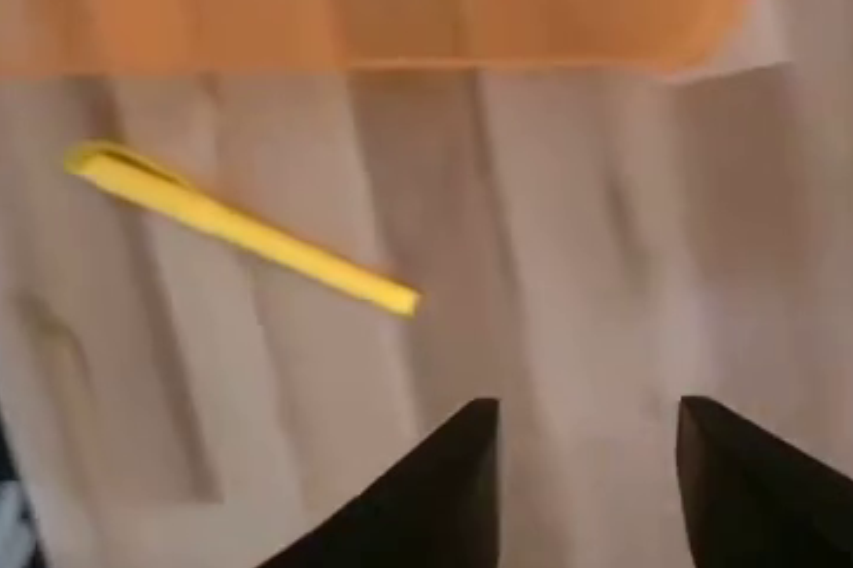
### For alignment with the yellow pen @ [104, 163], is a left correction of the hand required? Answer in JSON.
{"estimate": true}

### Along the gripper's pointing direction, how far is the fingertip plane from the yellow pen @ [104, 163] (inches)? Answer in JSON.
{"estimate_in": 7}

